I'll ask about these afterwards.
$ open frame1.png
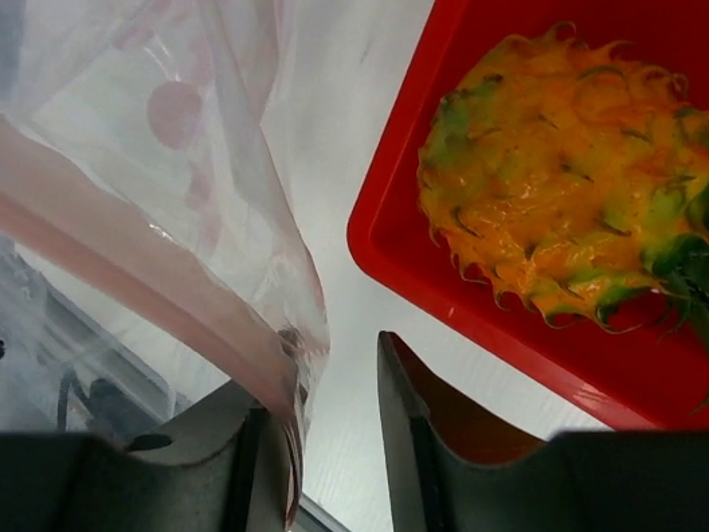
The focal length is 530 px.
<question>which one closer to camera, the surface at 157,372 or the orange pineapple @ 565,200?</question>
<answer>the orange pineapple @ 565,200</answer>
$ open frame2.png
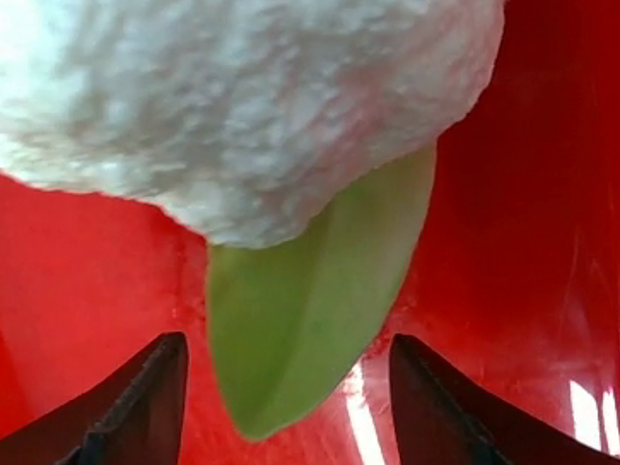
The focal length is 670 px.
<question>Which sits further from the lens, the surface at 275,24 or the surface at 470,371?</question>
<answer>the surface at 470,371</answer>
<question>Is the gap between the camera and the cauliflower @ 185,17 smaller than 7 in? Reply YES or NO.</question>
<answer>YES</answer>
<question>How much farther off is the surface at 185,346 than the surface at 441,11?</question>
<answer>about 2.2 in</answer>
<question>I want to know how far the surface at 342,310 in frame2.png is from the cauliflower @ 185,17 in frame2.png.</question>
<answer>about 2.6 in</answer>
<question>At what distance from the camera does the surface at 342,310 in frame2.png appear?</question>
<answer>about 5.1 in</answer>
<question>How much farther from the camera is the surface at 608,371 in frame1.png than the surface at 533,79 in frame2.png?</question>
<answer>2.6 in</answer>
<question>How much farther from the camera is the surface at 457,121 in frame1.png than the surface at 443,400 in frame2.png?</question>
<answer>3.2 in</answer>
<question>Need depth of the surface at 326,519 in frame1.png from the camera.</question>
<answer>about 15.8 in</answer>
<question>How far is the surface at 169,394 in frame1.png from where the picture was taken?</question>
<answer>about 18.3 in</answer>
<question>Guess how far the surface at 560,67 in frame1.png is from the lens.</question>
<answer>about 6.8 in</answer>
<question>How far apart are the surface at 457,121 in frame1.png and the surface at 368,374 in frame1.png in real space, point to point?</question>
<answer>about 8.1 in</answer>
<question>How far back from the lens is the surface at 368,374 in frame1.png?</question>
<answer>about 13.7 in</answer>
